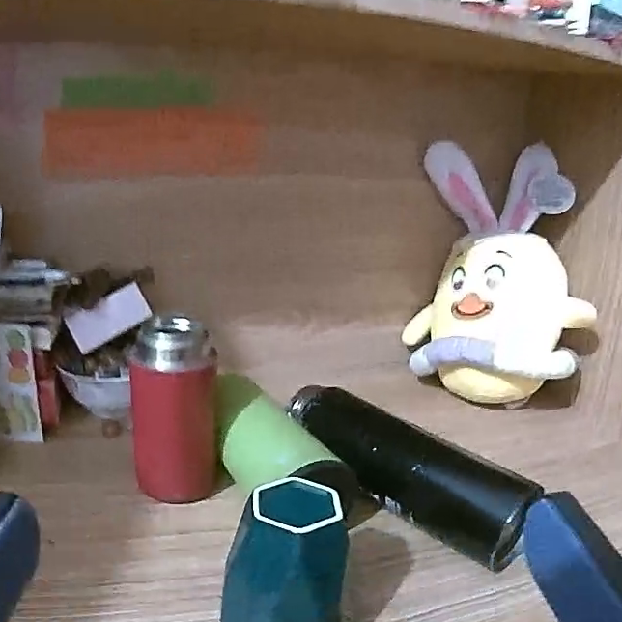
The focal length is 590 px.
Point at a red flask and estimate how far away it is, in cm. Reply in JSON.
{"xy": [173, 361], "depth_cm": 38.2}
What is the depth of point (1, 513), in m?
0.094
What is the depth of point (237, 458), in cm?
40.5
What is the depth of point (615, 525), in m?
0.393
